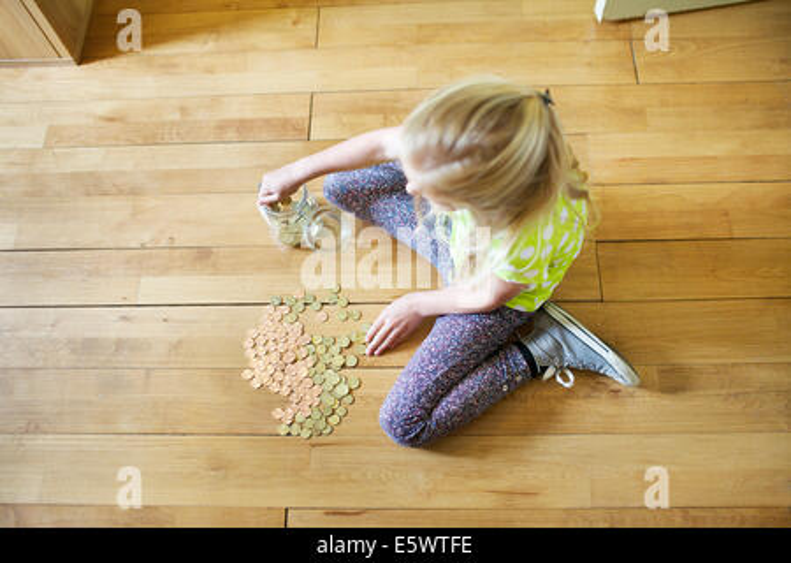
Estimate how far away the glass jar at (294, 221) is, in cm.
123.0
